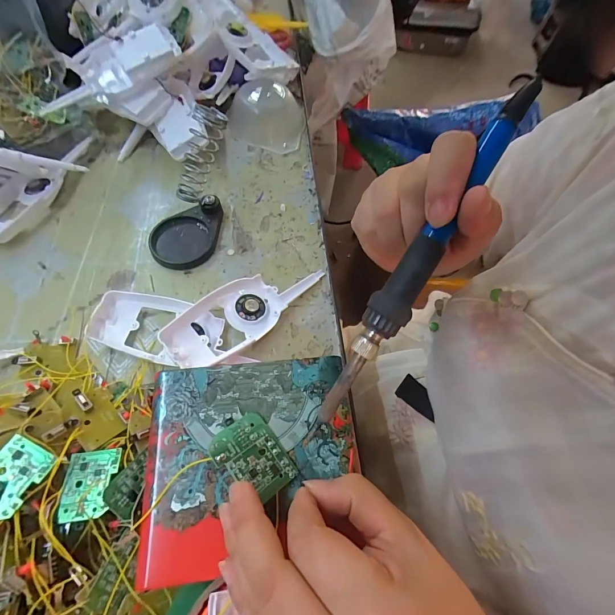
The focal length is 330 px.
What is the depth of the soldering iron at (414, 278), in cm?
17.3
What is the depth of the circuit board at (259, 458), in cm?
17.7
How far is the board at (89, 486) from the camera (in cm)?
22.1
